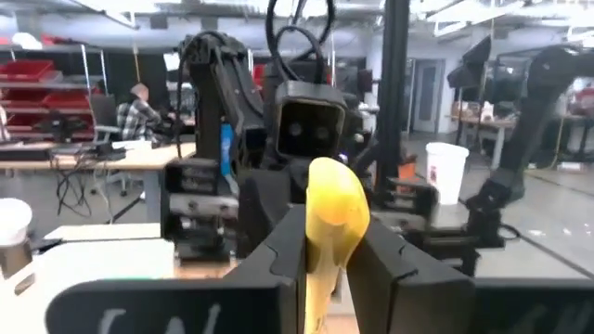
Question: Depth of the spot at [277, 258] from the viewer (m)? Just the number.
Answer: 0.07

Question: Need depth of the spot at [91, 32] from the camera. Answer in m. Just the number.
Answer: 3.99

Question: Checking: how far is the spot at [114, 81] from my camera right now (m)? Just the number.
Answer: 3.94

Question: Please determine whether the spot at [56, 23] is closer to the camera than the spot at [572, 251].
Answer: no

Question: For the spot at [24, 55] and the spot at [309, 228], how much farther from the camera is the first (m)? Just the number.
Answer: 3.73

